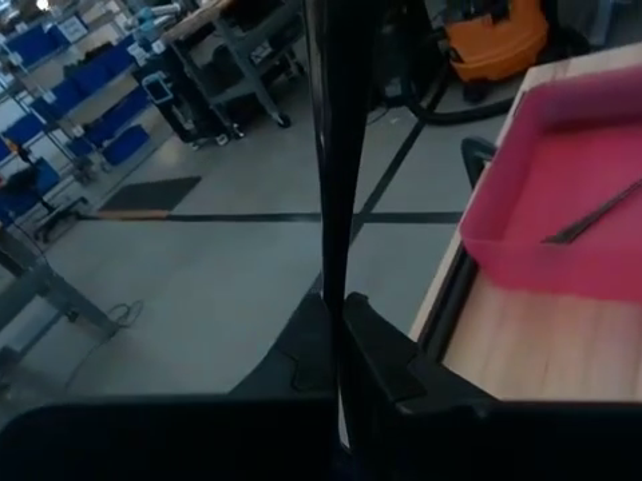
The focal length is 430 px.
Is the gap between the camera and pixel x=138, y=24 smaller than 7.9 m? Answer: Yes
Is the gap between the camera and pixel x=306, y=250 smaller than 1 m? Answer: No
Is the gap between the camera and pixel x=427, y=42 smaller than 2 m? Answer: No
